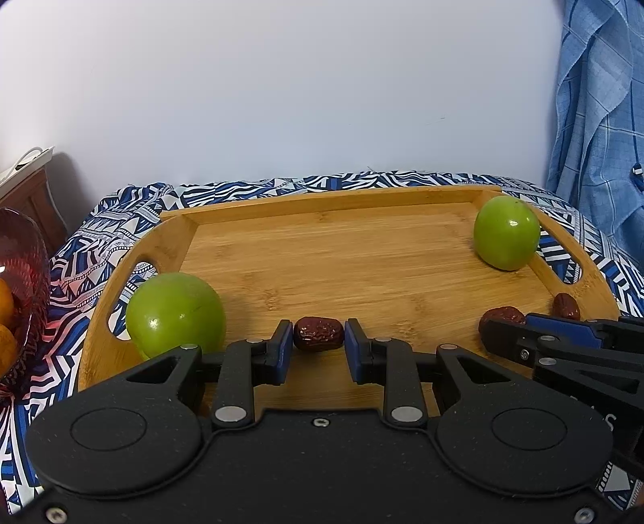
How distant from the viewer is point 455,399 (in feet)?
0.22

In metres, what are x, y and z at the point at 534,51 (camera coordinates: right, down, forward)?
(0.373, -0.353, 0.329)

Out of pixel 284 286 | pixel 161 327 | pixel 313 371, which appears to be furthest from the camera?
pixel 284 286

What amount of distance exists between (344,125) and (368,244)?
257 millimetres

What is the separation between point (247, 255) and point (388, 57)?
34.8 centimetres

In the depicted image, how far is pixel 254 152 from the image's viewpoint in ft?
1.44

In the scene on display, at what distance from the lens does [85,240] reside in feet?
1.07

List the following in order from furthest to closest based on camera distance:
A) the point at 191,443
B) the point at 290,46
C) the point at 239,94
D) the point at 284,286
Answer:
the point at 239,94 > the point at 290,46 > the point at 284,286 > the point at 191,443

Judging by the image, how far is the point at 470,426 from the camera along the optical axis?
5.0cm

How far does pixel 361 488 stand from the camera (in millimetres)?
40

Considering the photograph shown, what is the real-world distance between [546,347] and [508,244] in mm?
115

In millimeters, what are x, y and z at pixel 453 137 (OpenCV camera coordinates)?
(221, -194, 437)

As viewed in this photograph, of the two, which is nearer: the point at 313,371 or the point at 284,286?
the point at 313,371

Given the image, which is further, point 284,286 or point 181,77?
point 181,77

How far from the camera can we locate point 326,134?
430mm

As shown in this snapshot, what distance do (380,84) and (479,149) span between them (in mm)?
211

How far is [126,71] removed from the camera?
1.082 feet

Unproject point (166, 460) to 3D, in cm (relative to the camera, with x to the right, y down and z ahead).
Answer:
(-2.9, 3.9, 4.1)

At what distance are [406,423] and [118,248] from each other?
32.8 centimetres

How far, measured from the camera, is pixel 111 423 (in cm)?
4.7

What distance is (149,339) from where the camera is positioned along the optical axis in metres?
0.12

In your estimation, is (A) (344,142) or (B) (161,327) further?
(A) (344,142)

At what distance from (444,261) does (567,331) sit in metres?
0.12
